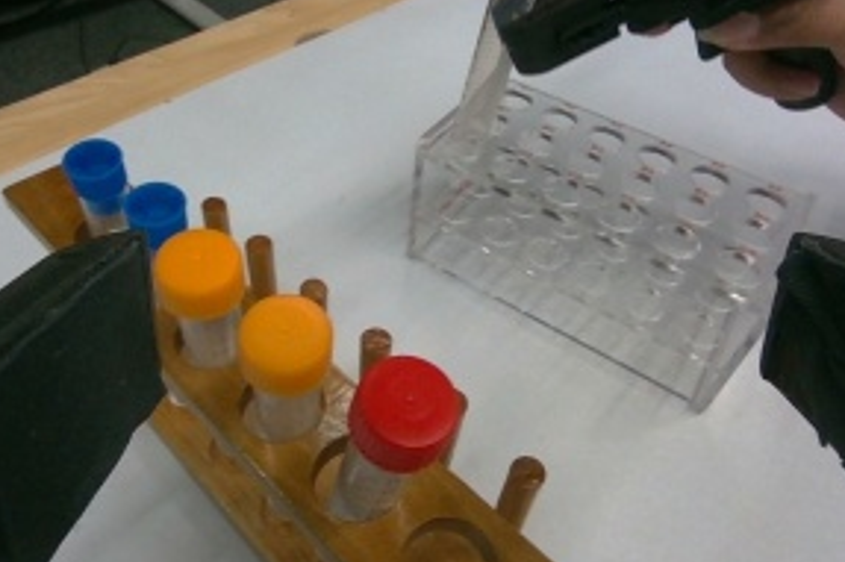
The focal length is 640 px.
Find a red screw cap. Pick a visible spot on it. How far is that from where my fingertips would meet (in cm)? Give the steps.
Where the fingertips would meet: at (454, 275), depth: about 11.4 cm
Red screw cap: at (407, 401), depth: about 12.1 cm
Ahead = object depth - fingertip depth = 12.1 - 11.4 = 0.7 cm
Right of the fingertips: about -0.8 cm
Down from the fingertips: about 2.4 cm
Distance = sqrt(ahead^2 + right^2 + down^2) = sqrt(0.7^2 + (-0.8)^2 + 2.4^2) = 2.6 cm
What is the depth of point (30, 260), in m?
0.314
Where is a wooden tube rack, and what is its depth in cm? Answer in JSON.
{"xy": [440, 539], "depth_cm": 15.2}
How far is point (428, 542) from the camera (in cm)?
15.1
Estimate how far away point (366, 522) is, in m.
0.150
